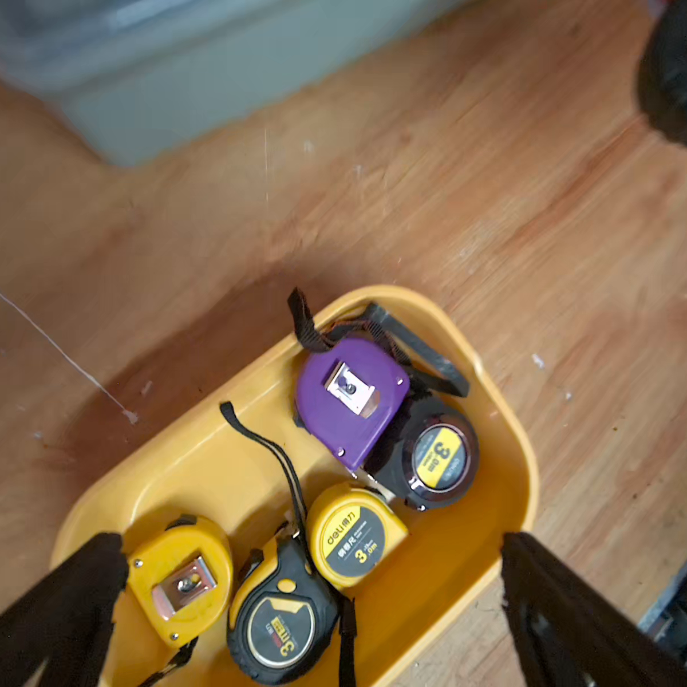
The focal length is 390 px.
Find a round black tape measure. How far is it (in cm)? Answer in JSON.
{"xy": [423, 459], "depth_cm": 23.6}
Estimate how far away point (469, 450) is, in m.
0.24
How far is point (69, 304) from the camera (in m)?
0.26
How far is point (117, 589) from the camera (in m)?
0.10
